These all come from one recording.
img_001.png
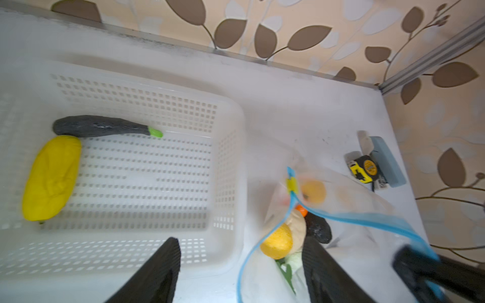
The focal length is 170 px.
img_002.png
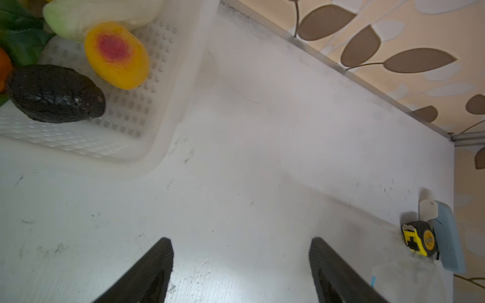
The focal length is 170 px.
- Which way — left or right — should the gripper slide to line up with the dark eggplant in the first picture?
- left
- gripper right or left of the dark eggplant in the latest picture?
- right
